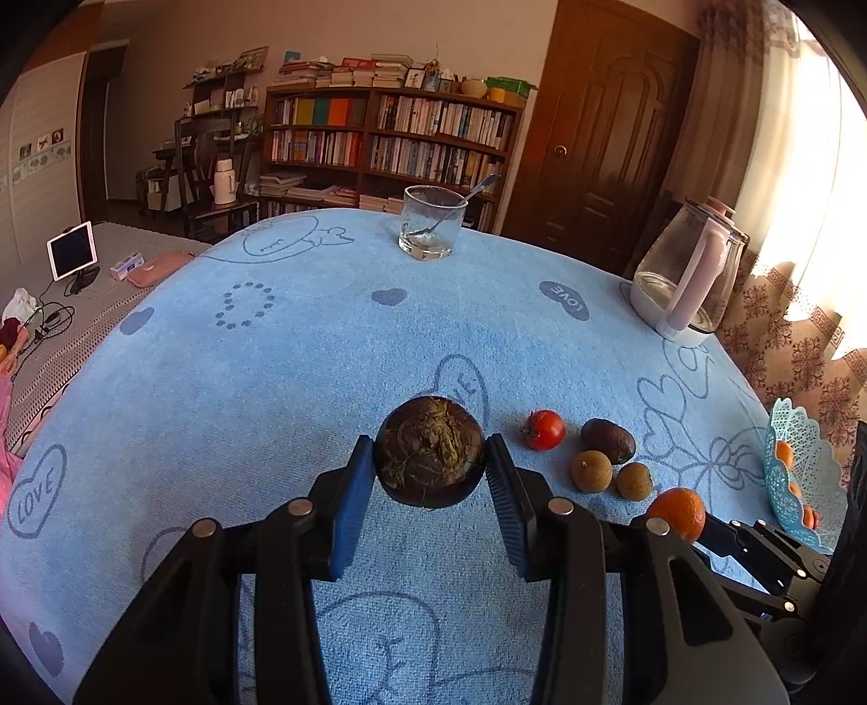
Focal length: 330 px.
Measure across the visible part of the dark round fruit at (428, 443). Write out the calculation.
Real size ≈ 4.0 cm
Edges: (428, 396), (428, 508)
Size in the image = 508 − 396 = 112 px
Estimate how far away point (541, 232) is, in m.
1.832
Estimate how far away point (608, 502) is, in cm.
18.1
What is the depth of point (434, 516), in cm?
16.2
